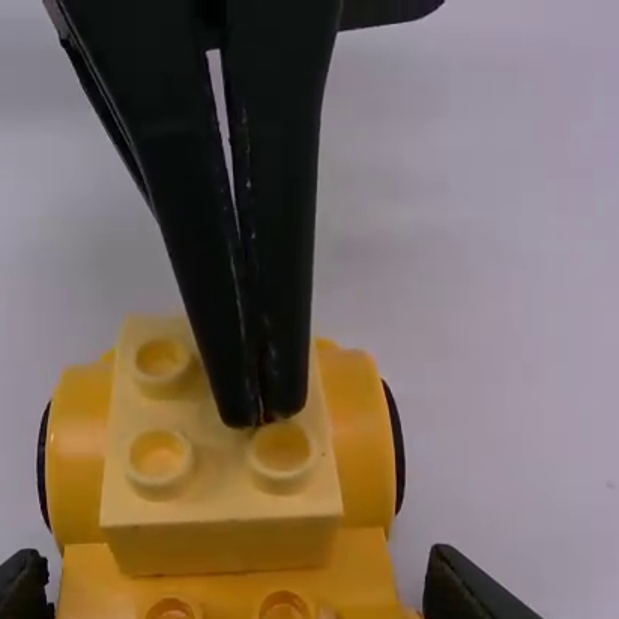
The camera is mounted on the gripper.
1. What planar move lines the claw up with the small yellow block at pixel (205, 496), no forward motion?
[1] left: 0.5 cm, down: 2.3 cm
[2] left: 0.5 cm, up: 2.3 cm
2
